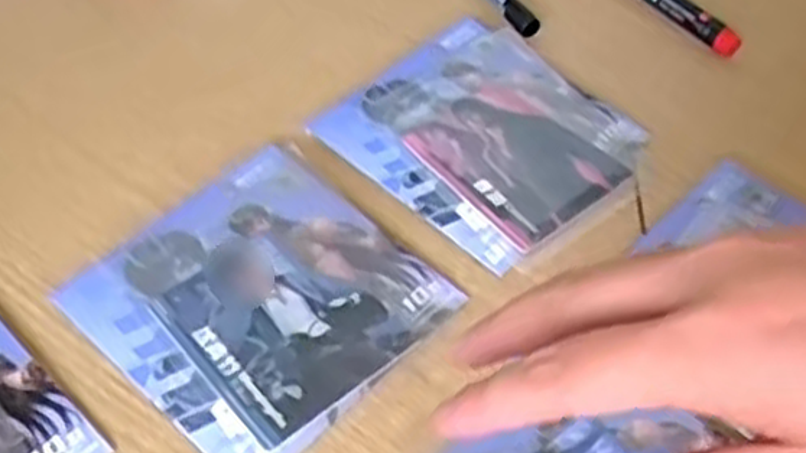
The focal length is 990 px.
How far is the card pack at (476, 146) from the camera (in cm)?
52.9
